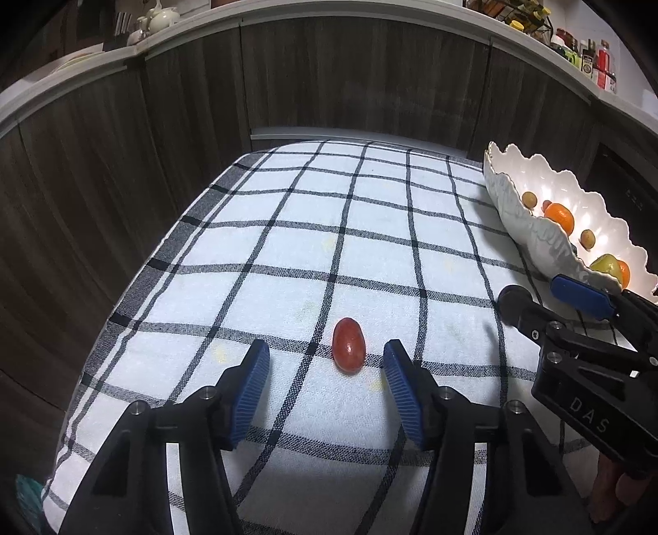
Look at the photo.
Is the white scalloped bowl at column 518, row 205 more in the foreground than the red oval fruit at column 349, row 345? (Y/N) Answer: N
Depth order question: does the checked cloth at column 288, row 246 come after pixel column 287, row 397 going away from the camera? (Y/N) Answer: Y
I'd like to know the distance between the red oval fruit at column 349, row 345 and the white scalloped bowl at column 518, row 205. Use m. Roughly is fine. Tell me briefly. Answer: Best guess: 0.17 meters.
Distance of pixel column 360, row 170 relative to the checked cloth at column 288, row 246 (m)? Roughly is fine. Answer in a sentence. Answer: My estimate is 0.15 meters.
If you stretched a string from pixel column 225, row 347 straight to pixel column 287, row 397, how long would it be (m)? Roughly is fine. Tell me briefly. Answer: About 0.05 meters.
Can you measure pixel column 376, row 354 to pixel column 224, row 284 (m)? Roughly is fine. Tell me briefly. Answer: About 0.11 meters, straight-line.
From pixel column 219, row 409, how far is pixel column 338, row 221 (m)? Roughly is fine. Tell me briefly. Answer: Approximately 0.18 meters.
